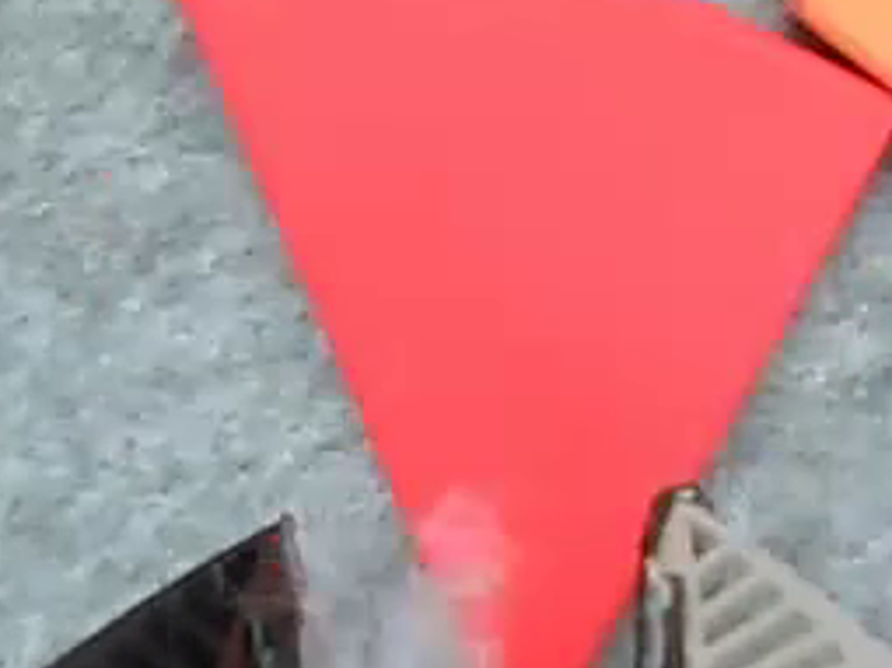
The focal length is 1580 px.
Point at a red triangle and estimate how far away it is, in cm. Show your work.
Position in the image: (557, 183)
Endpoints: (291, 248), (775, 35)
Apparent size = √((775 − 291)² + (248 − 35)²) = 529 px
Actual size ≈ 4.1 cm
Depth = focal length × actual size ÷ apparent size = 1580 × 4.1 ÷ 529 = 12.2 cm
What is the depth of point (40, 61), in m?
0.129
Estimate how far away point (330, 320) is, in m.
0.129
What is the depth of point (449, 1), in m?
0.119
